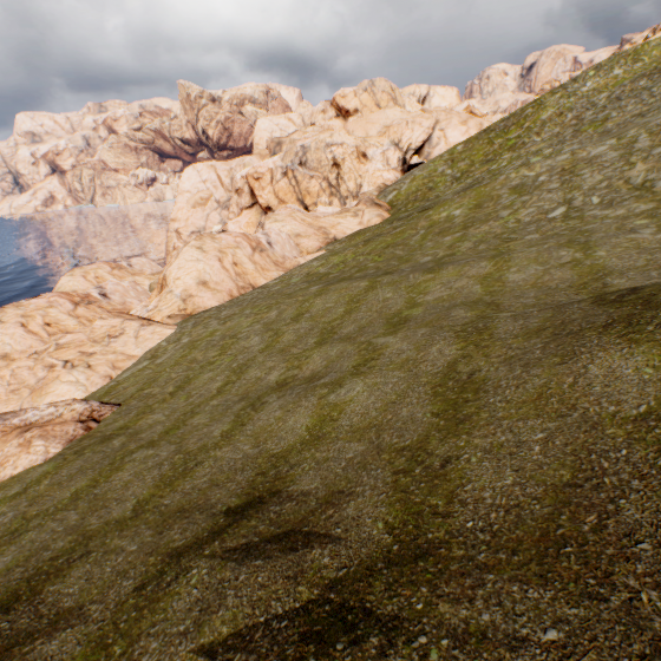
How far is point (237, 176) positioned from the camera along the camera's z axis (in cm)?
7850

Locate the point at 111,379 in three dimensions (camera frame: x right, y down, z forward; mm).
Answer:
(-13017, 2925, 21953)

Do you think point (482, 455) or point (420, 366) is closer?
point (482, 455)

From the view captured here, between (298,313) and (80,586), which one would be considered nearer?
(80,586)

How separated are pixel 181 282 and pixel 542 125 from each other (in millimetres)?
50411

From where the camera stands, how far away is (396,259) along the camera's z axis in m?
26.9

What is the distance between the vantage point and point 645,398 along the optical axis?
17.0ft

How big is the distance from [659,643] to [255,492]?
607cm

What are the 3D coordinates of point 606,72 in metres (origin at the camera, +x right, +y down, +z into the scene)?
(35.78, -33.46, 51.56)

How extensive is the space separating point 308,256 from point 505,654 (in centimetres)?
3984

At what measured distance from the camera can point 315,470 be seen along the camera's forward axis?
291 inches

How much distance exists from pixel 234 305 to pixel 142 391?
11.4 m

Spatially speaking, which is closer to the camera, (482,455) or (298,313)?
(482,455)

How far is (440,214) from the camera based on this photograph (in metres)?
33.1

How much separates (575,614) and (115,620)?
544cm

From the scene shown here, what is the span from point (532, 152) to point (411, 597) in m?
54.0

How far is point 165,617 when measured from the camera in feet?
14.4

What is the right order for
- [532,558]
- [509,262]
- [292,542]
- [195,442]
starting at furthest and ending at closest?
[509,262], [195,442], [292,542], [532,558]

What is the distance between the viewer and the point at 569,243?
673 inches

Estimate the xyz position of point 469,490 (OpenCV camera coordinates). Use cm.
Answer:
(188, 218, 511)

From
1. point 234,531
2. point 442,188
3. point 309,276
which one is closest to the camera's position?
point 234,531

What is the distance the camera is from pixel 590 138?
38026 mm

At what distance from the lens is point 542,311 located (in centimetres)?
1020
